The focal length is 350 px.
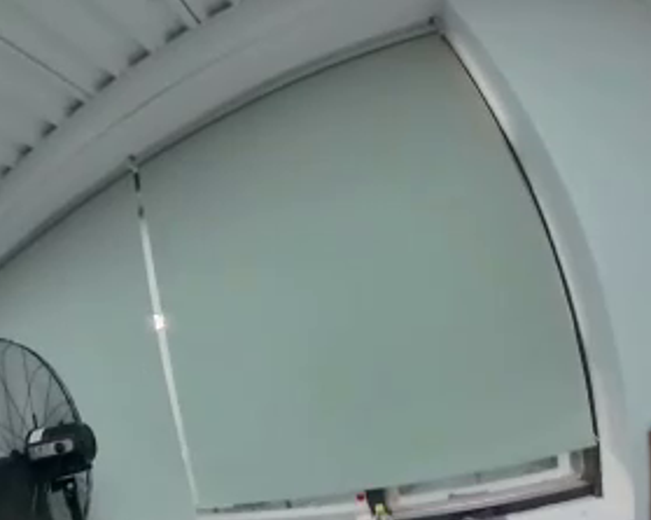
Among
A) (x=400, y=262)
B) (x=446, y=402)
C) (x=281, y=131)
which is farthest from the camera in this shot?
(x=281, y=131)

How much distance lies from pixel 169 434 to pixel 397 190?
1.63 m

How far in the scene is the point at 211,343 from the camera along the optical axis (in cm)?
162.8

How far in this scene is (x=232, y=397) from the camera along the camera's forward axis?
5.019 feet

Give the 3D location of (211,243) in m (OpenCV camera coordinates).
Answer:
(-0.573, -0.101, 1.781)

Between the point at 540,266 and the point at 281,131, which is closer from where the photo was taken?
the point at 540,266

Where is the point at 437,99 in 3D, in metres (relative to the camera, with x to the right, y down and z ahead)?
(0.548, -0.781, 1.766)

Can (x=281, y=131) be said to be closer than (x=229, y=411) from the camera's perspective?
No

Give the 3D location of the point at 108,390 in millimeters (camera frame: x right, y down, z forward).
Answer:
(-1239, 707, 1674)

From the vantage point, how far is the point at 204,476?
56.42 inches

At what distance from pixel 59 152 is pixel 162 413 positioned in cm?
172.1

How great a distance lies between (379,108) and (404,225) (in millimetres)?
622

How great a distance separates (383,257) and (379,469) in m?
0.90

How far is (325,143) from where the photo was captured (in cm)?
180.7

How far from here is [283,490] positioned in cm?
135.6

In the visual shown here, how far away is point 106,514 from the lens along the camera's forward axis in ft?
4.75

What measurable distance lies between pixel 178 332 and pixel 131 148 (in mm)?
1206

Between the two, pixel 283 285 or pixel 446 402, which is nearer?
pixel 446 402

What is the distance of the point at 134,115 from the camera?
6.028 ft

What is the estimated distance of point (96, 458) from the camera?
1.56m

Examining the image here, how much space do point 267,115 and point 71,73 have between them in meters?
1.13

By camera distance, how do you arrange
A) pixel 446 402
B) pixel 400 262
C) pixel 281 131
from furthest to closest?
pixel 281 131 → pixel 400 262 → pixel 446 402

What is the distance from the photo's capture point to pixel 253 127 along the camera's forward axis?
6.338 ft
